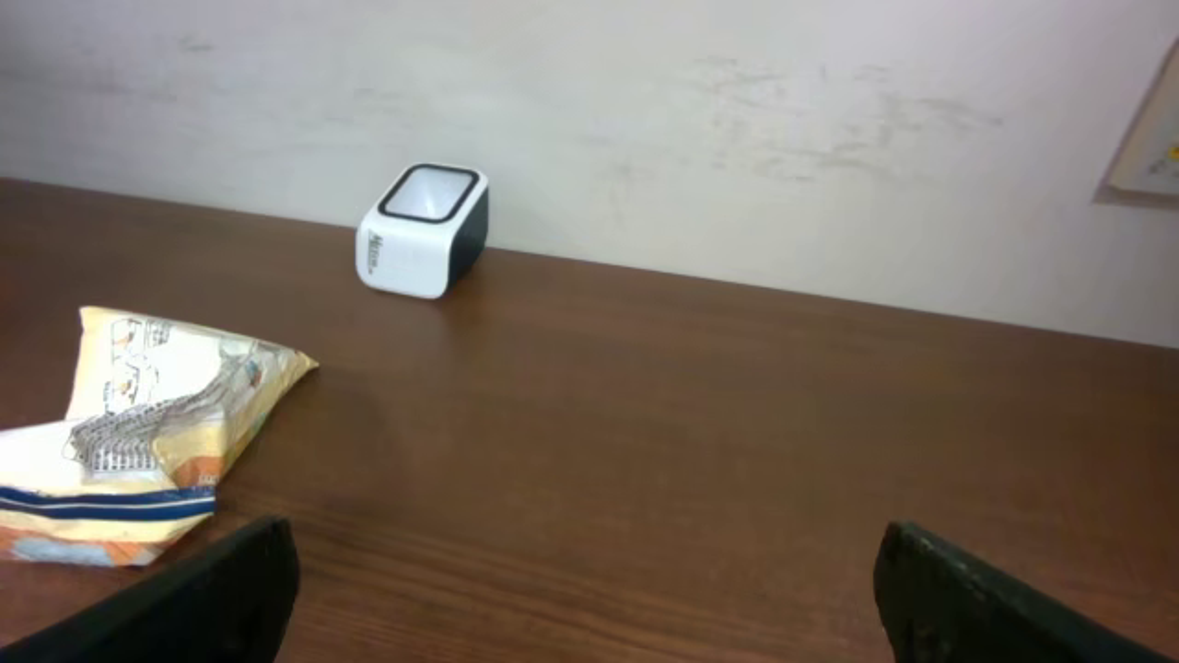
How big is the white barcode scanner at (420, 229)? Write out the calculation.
Actual span: about 11.9 cm
Opposite edges: (364, 220), (486, 240)
Apparent span = sqrt((486 - 364)^2 + (240 - 220)^2) = 124 px
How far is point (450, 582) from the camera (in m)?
0.29
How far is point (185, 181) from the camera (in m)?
0.70
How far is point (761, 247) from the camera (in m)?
0.60
